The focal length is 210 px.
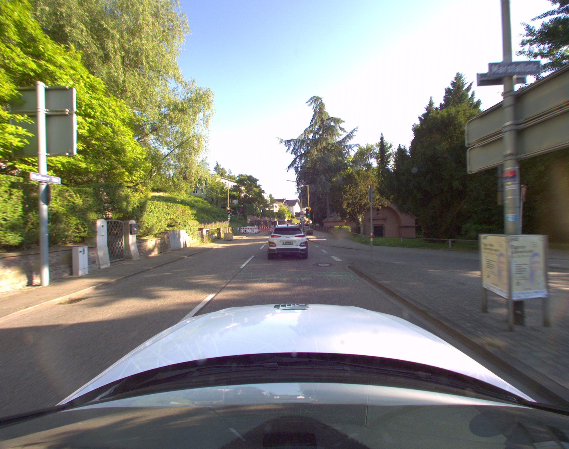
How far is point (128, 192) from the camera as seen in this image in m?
9.69

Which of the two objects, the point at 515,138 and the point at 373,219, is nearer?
the point at 515,138

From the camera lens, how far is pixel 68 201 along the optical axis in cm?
707

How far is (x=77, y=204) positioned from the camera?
24.2 feet

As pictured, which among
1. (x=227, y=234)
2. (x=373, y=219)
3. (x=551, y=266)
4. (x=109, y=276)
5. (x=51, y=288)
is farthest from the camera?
(x=373, y=219)

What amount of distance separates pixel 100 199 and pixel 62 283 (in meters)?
3.56

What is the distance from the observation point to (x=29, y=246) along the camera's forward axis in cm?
634

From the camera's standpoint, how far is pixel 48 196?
5985 millimetres

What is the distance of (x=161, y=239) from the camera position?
1240 cm

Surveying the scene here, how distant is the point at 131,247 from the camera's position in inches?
387

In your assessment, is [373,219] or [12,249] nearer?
[12,249]

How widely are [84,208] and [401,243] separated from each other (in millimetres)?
15950

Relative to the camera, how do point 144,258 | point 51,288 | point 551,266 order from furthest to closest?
point 144,258 > point 551,266 > point 51,288

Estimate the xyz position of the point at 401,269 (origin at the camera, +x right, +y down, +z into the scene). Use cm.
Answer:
(357, 143, 670)

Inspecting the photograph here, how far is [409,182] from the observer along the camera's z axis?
12808 millimetres

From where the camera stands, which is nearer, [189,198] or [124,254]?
[124,254]

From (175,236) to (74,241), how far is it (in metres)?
6.24

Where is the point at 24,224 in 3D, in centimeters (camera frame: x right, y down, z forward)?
(-729, 3, 588)

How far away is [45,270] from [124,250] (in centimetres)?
346

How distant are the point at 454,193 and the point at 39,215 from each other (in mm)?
18901

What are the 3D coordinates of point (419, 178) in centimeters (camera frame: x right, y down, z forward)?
(775, -260, 1259)

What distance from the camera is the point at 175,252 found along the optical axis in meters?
12.6

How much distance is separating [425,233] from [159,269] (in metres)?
15.8
